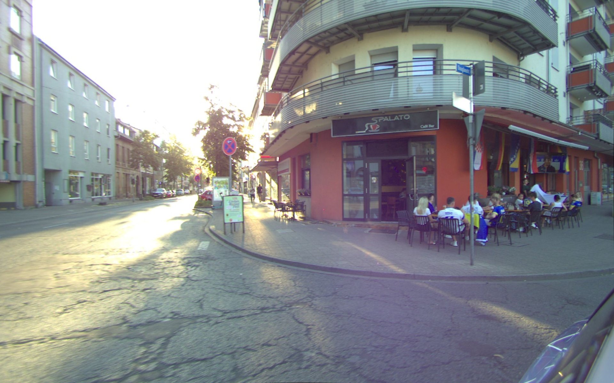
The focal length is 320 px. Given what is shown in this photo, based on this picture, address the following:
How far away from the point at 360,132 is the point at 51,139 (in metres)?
29.6

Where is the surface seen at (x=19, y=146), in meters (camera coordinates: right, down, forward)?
(-21.52, -3.06, 24.09)

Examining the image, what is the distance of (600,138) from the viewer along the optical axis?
17.8 m

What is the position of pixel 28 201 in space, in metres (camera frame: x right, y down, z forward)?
(-21.40, 1.05, 24.80)

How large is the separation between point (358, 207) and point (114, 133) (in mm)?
42141

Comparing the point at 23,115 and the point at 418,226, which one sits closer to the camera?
the point at 418,226

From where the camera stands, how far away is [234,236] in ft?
32.2

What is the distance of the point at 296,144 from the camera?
17611mm

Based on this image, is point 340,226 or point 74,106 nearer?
point 340,226

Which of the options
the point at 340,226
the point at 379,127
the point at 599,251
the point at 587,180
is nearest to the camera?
the point at 599,251

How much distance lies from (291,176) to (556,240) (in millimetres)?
13214

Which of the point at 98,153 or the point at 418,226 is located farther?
the point at 98,153

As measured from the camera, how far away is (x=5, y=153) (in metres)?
22.8

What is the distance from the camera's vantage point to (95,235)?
10.3 metres

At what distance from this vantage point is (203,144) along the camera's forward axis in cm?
2771

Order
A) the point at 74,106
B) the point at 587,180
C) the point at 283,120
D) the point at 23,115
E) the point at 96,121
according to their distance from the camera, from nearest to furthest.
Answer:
the point at 283,120 → the point at 587,180 → the point at 23,115 → the point at 74,106 → the point at 96,121

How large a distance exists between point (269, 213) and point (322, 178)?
5.59 m

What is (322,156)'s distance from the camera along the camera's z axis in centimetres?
1308

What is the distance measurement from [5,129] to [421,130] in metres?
27.9

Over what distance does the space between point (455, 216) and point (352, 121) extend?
4.85 m

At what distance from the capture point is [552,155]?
15133 mm

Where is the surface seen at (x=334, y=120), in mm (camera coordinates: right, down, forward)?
(1073, -2245, 10947)

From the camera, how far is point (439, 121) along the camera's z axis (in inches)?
383
